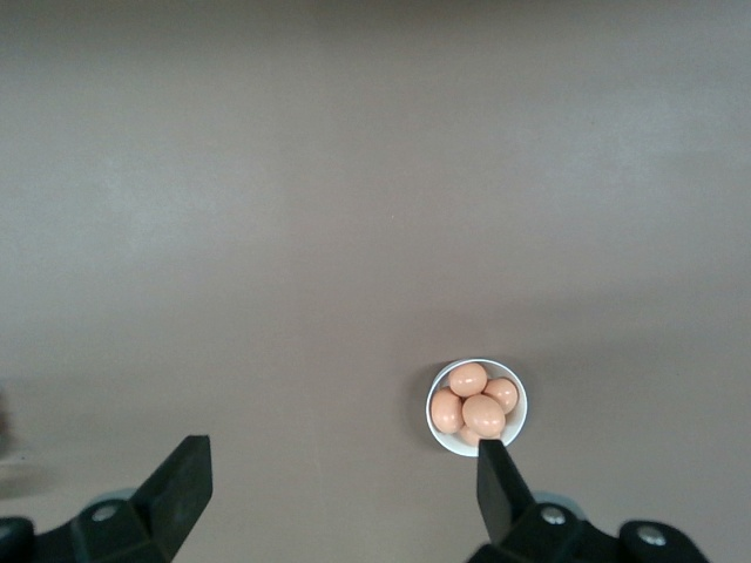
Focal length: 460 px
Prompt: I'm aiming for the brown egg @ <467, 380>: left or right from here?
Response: right

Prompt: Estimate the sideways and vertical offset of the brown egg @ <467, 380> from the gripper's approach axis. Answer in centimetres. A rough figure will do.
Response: 12 centimetres to the right and 9 centimetres down

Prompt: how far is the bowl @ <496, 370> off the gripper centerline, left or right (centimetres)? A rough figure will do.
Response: 16 centimetres to the right

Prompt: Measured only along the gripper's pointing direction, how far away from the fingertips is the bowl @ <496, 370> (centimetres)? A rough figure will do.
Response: 37 centimetres

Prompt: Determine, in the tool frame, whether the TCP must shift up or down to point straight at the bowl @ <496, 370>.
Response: down

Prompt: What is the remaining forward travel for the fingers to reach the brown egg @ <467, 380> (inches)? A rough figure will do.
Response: 14 inches

